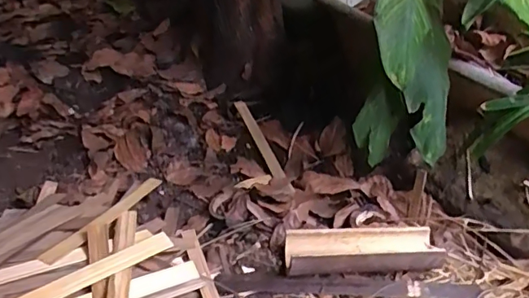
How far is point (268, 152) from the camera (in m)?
1.031
